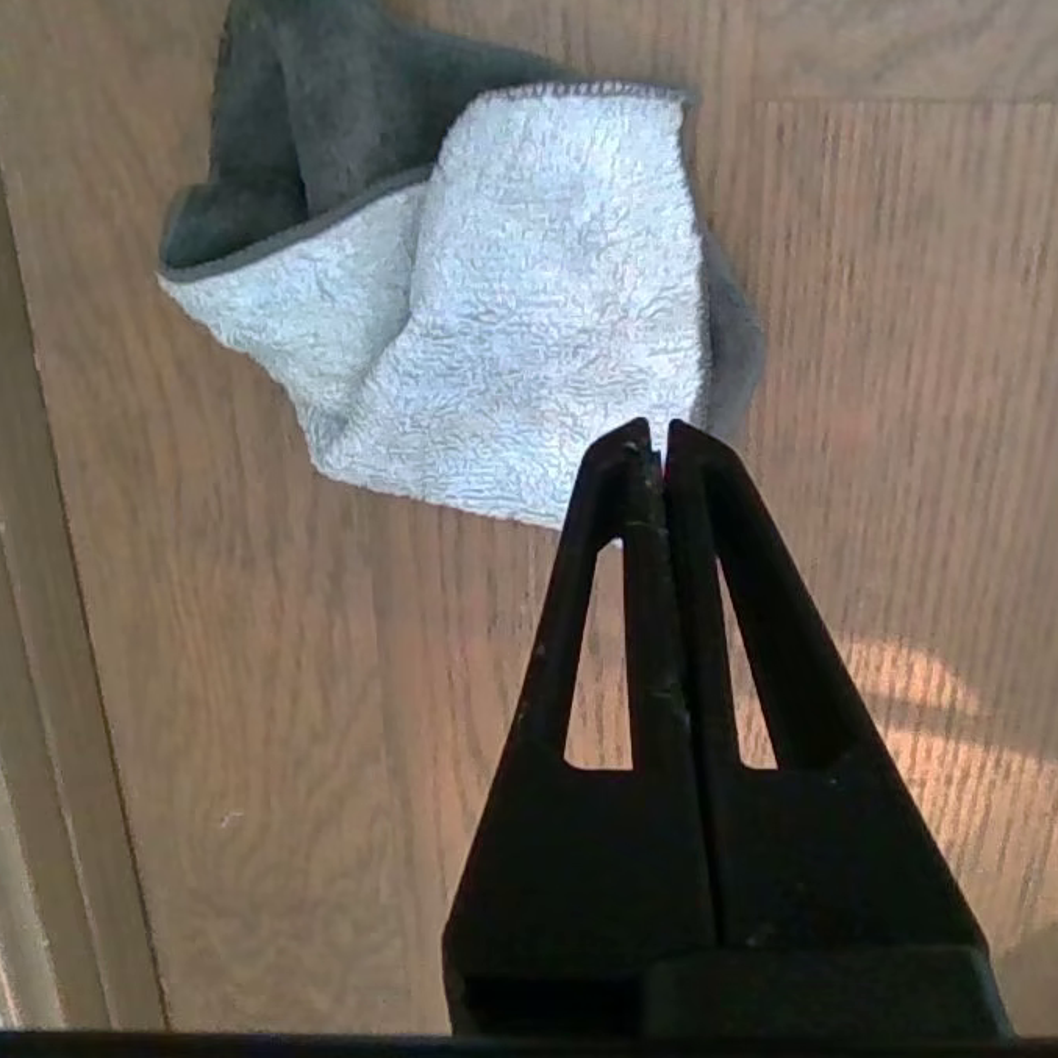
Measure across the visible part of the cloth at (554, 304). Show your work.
Physical size ≈ 17.5 cm
Endpoints: (209, 166), (753, 384)
Size in pixels = √((753 - 209)² + (384 - 166)²) = 586 px
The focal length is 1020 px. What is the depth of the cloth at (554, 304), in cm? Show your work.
Distance = focal length × physical size / size in pixels = 1020 × 17.5 / 586 = 30.5 cm
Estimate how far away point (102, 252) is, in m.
0.32
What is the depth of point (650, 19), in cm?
28.1
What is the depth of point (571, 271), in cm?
28.9
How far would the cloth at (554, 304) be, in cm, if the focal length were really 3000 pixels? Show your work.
Distance = focal length × physical size / size in pixels = 3000 × 17.5 / 586 = 89.6 cm
